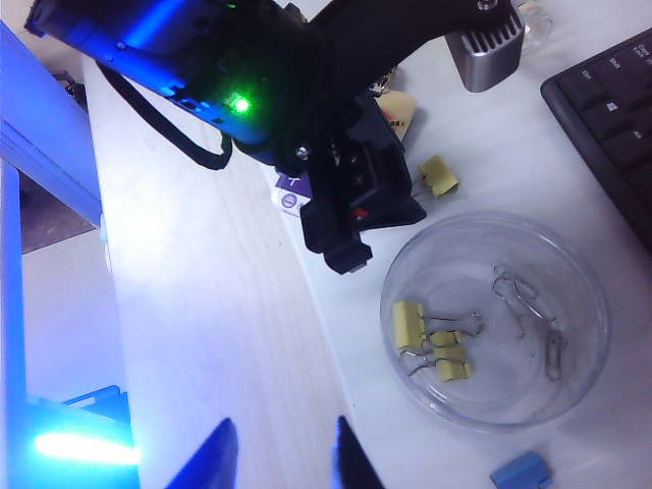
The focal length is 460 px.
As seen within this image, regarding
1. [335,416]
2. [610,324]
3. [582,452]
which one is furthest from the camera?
[335,416]

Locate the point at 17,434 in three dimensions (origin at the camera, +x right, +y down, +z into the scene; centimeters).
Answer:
(-23.0, 14.0, 33.9)

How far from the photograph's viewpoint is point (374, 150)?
0.195 meters

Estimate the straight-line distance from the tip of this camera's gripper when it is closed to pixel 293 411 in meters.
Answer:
0.238

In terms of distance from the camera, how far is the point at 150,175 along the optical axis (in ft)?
1.363

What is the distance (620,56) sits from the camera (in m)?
0.296

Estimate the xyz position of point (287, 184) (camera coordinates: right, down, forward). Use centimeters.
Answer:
(-3.0, -4.0, 31.9)

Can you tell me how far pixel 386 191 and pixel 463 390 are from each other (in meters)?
0.131

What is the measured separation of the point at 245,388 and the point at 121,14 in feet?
0.839

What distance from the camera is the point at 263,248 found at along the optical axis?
37.2 cm

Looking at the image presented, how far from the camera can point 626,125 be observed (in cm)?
28.0

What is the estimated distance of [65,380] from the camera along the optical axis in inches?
42.11

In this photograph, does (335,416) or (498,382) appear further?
(335,416)

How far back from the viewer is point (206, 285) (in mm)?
366

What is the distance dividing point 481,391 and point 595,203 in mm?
137

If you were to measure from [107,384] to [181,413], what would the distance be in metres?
0.836

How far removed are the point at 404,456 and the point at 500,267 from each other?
0.397 ft

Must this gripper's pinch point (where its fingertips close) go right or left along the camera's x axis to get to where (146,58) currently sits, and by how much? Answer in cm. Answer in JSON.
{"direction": "left", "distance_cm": 5.5}

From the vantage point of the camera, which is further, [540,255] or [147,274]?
[147,274]

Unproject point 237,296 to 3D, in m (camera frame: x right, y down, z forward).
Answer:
(-0.073, 0.042, 0.359)

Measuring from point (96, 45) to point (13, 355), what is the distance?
30.7 centimetres

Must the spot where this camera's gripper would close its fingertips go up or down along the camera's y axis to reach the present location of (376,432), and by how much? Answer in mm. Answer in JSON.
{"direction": "down", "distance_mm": 66}

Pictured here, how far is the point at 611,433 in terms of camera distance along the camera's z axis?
0.236 meters

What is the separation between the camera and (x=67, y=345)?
3.626 ft

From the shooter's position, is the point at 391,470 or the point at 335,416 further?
the point at 335,416

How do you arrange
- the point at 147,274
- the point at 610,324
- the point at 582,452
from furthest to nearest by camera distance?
the point at 147,274, the point at 610,324, the point at 582,452

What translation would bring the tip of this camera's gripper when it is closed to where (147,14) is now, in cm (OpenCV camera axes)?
(-4.8, -10.7, 4.7)
